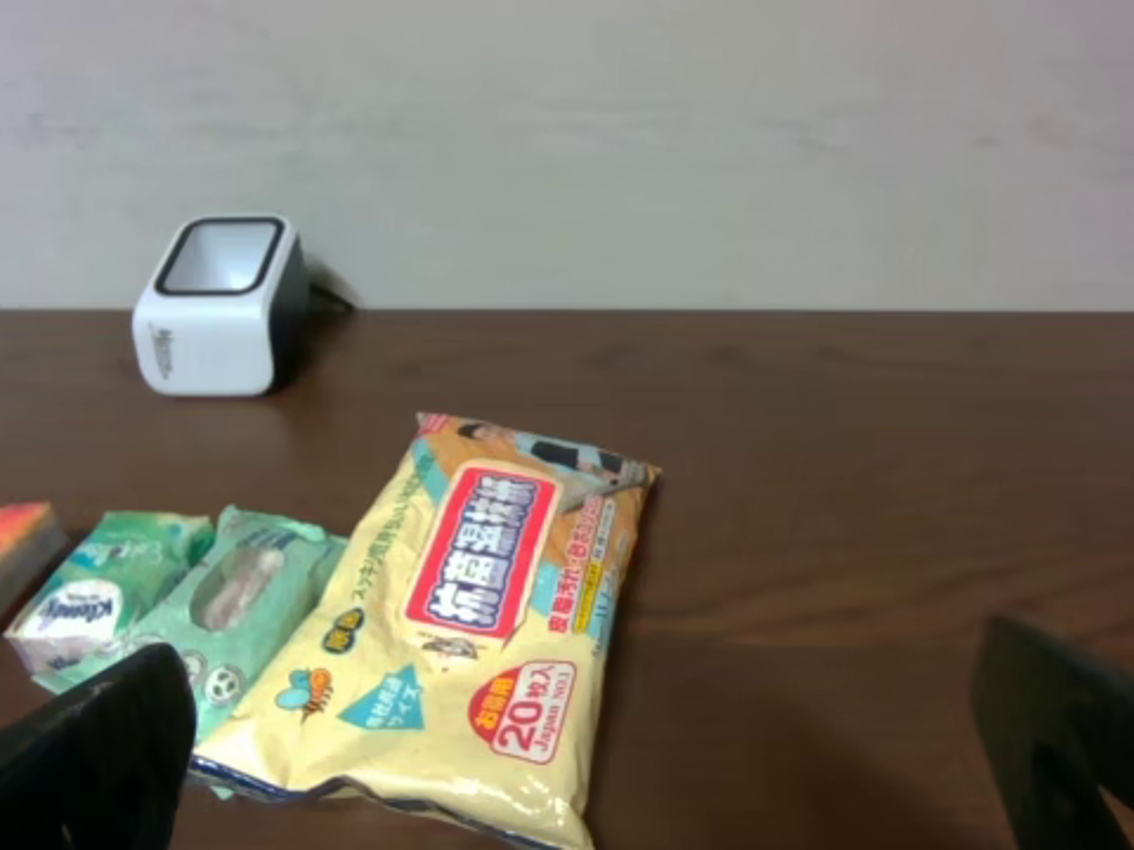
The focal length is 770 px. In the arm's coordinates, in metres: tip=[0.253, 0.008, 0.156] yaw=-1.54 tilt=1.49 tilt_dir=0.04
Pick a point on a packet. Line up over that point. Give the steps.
Packet: at (421, 700)
Spot straight below the gripper: below the picture
Error right in the picture: about -0.051 m
Error up in the picture: about 0.117 m
Picture right, in the arm's axes = (cos(yaw), sin(yaw)) = (cos(-1.54), sin(-1.54)) = (0.031, -1.000)
Picture up, in the arm's axes = (-sin(yaw), cos(yaw)) = (1.000, 0.031)
Move = error right * picture right + error up * picture up = -0.051 * (0.031, -1.000) + 0.117 * (1.000, 0.031) = (0.115, 0.055) m
Goal = tip + move = (0.253, 0.008) + (0.115, 0.055) = (0.368, 0.063) m
Distance to move = sqrt(0.115^2 + 0.055^2) = 0.127 m
Lined up before the move (within 0.02 m)? 0.127 >= 0.02, so no
